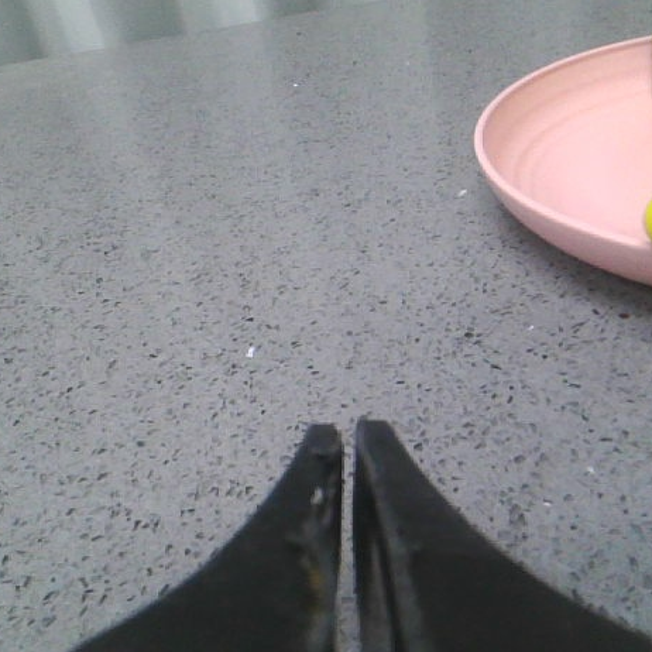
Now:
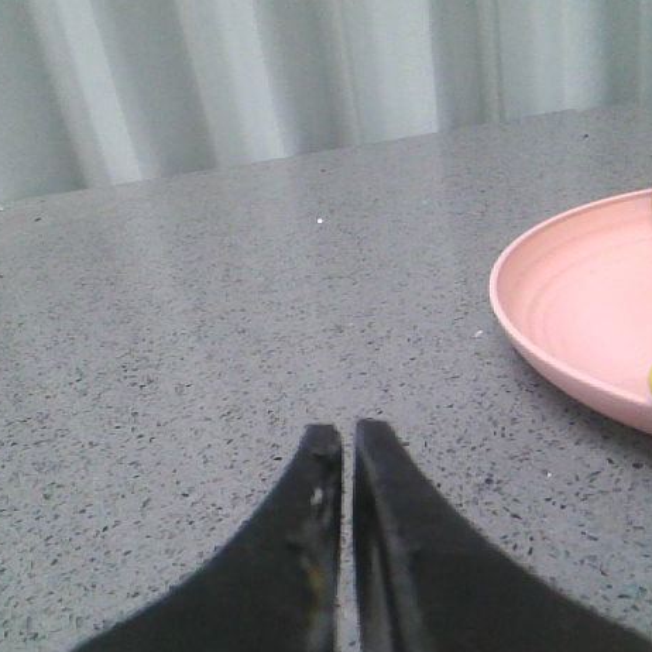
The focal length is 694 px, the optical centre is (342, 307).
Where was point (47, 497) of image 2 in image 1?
[8, 361]
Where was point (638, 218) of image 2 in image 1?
[635, 68]
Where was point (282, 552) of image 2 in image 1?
on the gripper
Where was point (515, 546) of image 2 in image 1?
[494, 396]
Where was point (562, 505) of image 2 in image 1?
[544, 356]
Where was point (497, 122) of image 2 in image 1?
out of view
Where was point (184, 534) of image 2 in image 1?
[152, 393]
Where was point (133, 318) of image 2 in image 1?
[96, 186]
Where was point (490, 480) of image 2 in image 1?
[470, 334]
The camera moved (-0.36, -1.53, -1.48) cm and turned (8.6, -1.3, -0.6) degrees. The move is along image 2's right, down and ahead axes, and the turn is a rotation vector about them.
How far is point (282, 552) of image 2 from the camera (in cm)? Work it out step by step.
Match in image 1: it moves with the camera, so can't triangulate
Depth by eye ≈ 7.2 cm
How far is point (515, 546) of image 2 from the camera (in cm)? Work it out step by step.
Match in image 1: (494, 396)
Lens distortion: small
Without the rotation = (494, 396) rotated by (-8.6, 1.3, 0.6) degrees = (514, 507)
Parallax in y = 507 − 546 = -39 px
Pixels from centre = 507 − 307 = 200 px
Depth = (focal length × move down − pixels from centre × move ahead) ÷ parallax = (694 × (-1.53) − 200 × (-1.48)) ÷ (-39) = (-1061.82 − (-296)) ÷ (-39) = -765.82 ÷ (-39) = 19.6 cm
